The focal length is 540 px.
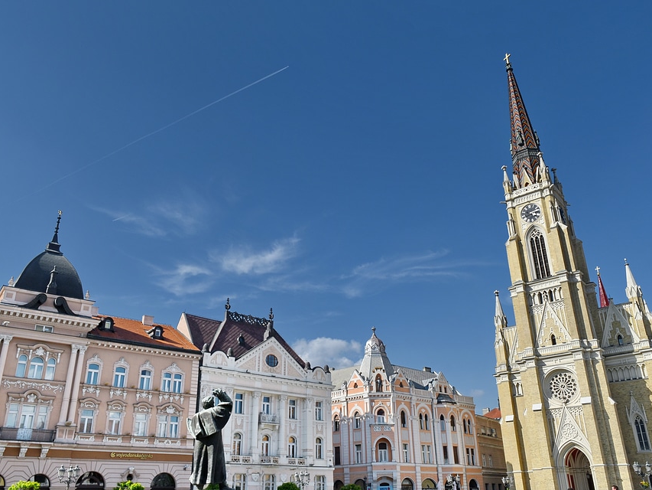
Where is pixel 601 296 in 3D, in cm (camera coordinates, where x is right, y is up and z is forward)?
(3510, -657, 6928)

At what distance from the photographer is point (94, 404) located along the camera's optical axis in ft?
122

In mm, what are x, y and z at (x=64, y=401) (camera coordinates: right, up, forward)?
(-17263, -10323, 35923)

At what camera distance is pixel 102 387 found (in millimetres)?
37831

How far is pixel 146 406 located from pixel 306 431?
14.7 meters

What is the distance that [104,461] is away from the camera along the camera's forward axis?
118 feet

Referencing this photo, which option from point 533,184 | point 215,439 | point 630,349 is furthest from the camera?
point 533,184

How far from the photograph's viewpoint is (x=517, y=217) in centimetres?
6167

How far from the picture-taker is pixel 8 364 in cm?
3489

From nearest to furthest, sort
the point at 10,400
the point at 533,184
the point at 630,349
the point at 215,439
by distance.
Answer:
the point at 215,439 < the point at 10,400 < the point at 630,349 < the point at 533,184

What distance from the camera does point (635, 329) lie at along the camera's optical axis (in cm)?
5162

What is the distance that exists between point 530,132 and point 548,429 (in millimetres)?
35849

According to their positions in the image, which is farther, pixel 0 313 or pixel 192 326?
pixel 192 326

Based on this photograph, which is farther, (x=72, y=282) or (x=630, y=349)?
(x=630, y=349)

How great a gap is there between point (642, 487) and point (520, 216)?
28.6 meters

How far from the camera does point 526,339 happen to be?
55015mm

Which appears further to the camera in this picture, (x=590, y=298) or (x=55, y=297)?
(x=590, y=298)

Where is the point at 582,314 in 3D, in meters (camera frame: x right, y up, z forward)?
(24.96, -6.73, 52.93)

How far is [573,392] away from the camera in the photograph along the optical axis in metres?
51.1

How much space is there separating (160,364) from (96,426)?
6209mm

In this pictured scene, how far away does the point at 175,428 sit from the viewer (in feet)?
132

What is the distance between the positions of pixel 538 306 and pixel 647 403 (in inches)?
502

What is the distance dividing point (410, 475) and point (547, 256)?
27.0 m
